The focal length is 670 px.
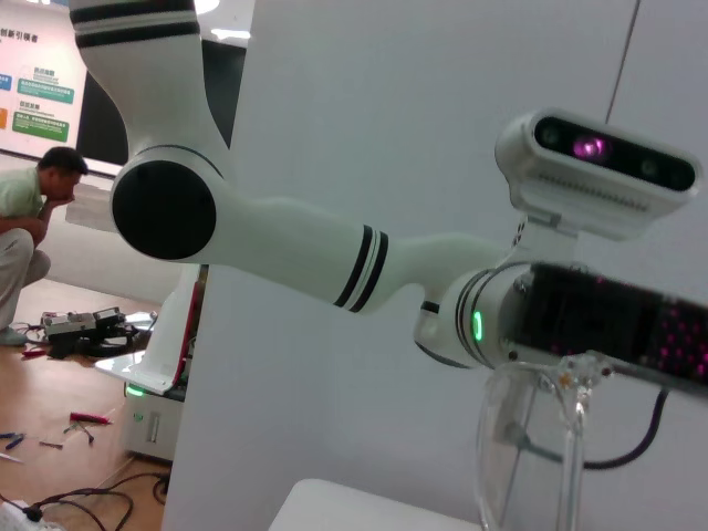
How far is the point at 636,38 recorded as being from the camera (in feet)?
2.134

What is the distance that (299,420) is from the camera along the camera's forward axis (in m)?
0.756

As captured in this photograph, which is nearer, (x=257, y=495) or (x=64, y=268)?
(x=257, y=495)

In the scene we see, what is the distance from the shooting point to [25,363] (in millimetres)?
2459

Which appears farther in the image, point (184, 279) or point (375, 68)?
point (184, 279)

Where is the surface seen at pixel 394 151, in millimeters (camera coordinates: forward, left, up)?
(695, -34, 122)

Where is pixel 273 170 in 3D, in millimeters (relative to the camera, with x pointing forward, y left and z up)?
(715, 94, 104)

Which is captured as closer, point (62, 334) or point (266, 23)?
point (266, 23)

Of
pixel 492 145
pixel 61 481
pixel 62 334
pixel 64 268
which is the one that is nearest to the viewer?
pixel 492 145

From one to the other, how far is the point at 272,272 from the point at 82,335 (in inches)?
101.95

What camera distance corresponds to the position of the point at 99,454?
6.360 ft

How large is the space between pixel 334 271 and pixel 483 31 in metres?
0.381

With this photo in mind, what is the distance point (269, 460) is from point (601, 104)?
1.707ft

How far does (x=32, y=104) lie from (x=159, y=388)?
3.021m

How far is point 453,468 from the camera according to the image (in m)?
0.737

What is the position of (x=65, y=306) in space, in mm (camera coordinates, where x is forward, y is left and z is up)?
(3231, 1414, -186)

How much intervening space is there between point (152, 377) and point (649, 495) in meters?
1.602

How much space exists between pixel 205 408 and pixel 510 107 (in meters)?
0.470

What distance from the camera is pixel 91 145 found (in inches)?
183.11

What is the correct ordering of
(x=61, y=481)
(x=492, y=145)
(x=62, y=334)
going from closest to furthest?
(x=492, y=145), (x=61, y=481), (x=62, y=334)

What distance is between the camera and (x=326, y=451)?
0.755 m

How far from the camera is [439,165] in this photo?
0.690 metres

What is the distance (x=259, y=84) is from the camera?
704 mm
